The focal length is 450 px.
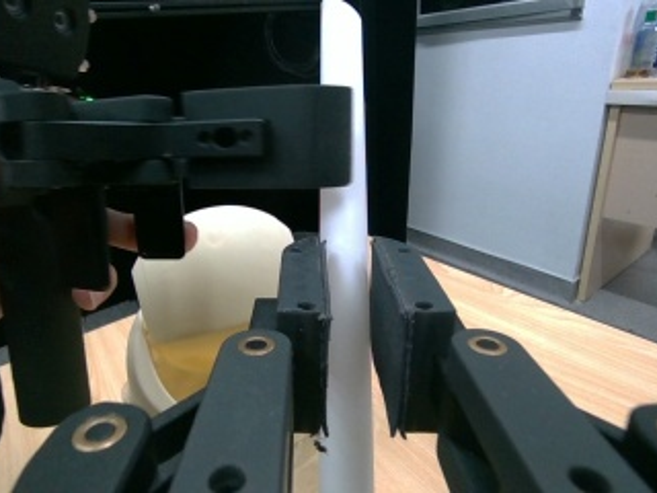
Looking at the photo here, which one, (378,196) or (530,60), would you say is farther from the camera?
(378,196)

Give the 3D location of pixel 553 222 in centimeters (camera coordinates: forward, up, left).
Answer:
(156.9, 8.1, -77.4)

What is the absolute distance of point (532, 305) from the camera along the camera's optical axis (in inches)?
21.50

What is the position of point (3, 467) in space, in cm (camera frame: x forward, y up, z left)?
(37.4, -19.3, 28.4)

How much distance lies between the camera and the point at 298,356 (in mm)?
72

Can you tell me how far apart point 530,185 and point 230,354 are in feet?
5.556

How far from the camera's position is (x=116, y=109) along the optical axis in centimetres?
10.9

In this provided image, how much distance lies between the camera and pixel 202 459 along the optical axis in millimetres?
46

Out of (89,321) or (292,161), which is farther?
(89,321)

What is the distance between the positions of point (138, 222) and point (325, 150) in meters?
0.100

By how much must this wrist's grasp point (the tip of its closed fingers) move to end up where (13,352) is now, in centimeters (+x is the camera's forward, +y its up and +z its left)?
(4.2, -3.2, 11.7)

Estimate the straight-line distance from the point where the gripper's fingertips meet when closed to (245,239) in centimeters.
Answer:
13.4

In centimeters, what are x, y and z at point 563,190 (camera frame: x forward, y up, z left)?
(150.1, 18.6, -77.4)

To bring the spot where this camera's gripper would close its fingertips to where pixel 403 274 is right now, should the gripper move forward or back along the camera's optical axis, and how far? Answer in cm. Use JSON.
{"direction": "back", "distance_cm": 2.9}

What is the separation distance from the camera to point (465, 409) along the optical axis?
6.3cm

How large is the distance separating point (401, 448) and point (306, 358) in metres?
0.335

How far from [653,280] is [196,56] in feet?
5.813

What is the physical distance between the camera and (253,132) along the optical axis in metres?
0.101

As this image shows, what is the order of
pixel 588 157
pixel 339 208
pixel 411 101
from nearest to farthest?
pixel 339 208, pixel 588 157, pixel 411 101

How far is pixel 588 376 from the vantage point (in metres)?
0.428

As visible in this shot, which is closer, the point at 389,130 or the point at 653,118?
the point at 653,118

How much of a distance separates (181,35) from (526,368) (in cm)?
149.2

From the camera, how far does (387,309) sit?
8.2 centimetres

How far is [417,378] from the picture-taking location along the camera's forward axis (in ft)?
0.248

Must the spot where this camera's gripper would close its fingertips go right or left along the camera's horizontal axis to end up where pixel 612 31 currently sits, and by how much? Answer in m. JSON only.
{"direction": "right", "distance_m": 0.775}

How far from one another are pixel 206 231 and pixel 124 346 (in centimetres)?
37.0

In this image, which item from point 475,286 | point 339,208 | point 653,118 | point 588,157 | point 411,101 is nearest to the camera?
point 339,208
